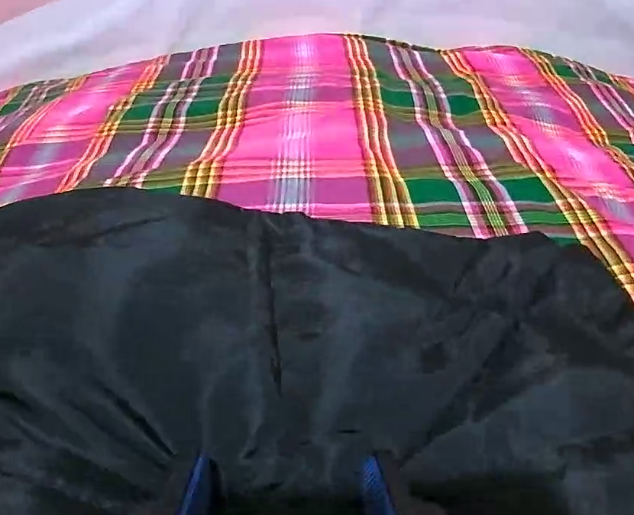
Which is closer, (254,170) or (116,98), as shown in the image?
(254,170)

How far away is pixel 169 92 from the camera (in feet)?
1.727

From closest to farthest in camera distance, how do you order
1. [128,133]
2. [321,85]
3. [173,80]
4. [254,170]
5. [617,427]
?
[617,427] < [254,170] < [128,133] < [321,85] < [173,80]

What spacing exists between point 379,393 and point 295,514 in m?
0.039

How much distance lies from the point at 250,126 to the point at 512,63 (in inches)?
15.53

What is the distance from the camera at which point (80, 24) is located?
2.072 feet

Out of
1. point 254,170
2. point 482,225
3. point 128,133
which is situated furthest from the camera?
point 128,133

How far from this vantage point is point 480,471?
0.109 m

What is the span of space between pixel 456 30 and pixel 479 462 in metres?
0.682

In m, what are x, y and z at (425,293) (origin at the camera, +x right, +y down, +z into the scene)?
(0.033, 0.010, 0.143)

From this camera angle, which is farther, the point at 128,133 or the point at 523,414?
the point at 128,133

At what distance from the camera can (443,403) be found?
12.0cm

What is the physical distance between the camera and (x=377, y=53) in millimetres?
603

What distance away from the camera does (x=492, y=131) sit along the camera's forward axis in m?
0.430

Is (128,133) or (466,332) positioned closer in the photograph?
(466,332)

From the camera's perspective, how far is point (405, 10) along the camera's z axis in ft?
2.048

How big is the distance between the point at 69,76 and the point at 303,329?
76.2 centimetres

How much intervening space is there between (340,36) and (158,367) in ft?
2.090

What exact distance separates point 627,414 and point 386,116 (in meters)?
0.382

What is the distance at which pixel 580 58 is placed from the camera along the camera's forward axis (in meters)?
0.628

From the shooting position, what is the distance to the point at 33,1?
1.955ft

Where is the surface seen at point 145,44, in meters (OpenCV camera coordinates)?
(-0.259, -0.350, 0.661)

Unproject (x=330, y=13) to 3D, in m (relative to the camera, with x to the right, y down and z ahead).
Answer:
(0.025, -0.367, 0.636)
